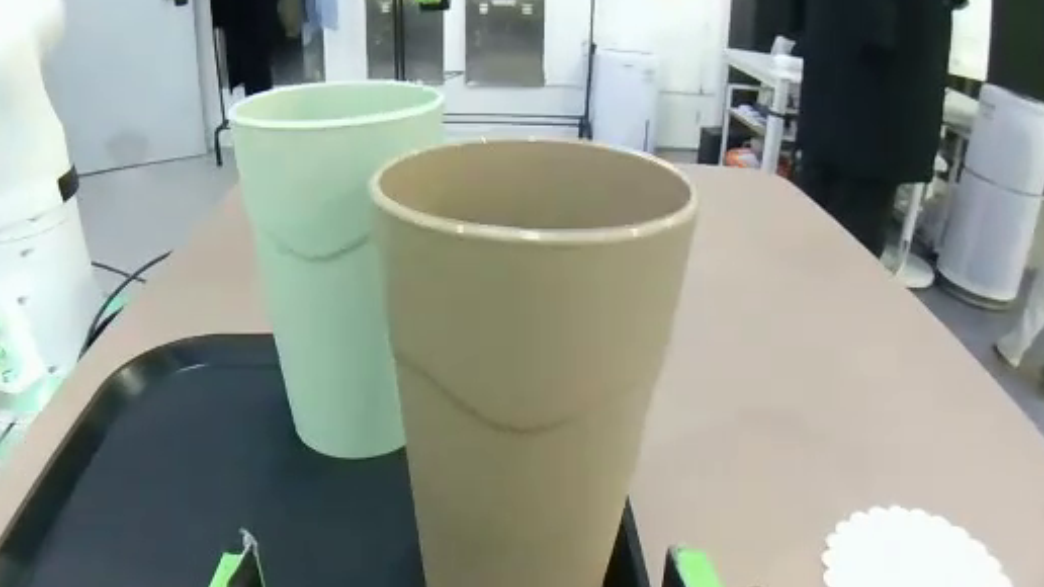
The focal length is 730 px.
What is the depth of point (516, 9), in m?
3.514
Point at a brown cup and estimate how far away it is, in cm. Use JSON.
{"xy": [535, 254], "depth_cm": 15.1}
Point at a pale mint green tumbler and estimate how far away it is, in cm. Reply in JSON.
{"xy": [314, 142], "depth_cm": 24.4}
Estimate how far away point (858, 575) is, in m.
0.266
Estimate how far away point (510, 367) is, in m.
0.169
